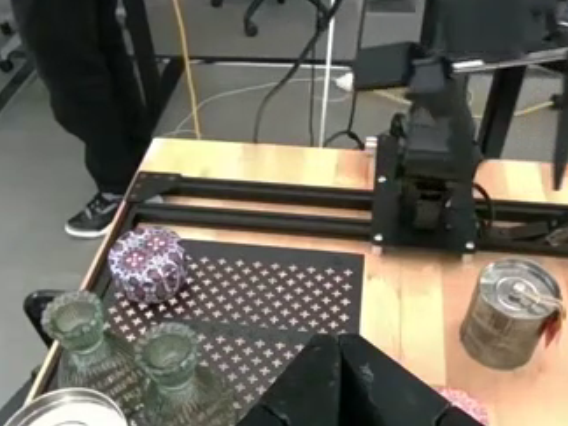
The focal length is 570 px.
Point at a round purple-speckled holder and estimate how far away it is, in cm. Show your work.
Location: (148, 255)
Opposite edges: (109, 265), (184, 265)
Span in pixels = 184 − 109 = 75 px
True span ≈ 6.0 cm
Distance = focal length × true span ÷ span in pixels = 570 × 6.0 ÷ 75 = 45.6 cm
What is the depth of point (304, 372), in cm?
8.6
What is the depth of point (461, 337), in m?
0.598
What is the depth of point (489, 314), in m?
0.534
